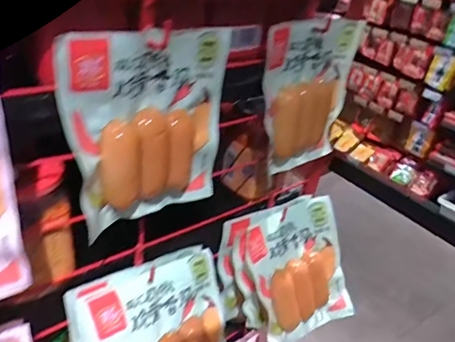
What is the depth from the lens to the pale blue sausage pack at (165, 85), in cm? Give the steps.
Edge pixels: (90, 31), (90, 245)
True span across the line of sight: about 15.7 cm
Span in pixels = 245 - 31 = 214 px
Focal length: about 440 px
Distance = focal length * true span / span in pixels = 440 * 15.7 / 214 = 32.3 cm
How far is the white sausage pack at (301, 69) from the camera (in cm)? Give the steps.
Edge pixels: (316, 18), (299, 166)
True span across the line of sight: about 14.3 cm
Span in pixels = sqrt((316 - 299)^2 + (166 - 18)^2) = 149 px
Distance = focal length * true span / span in pixels = 440 * 14.3 / 149 = 42.2 cm
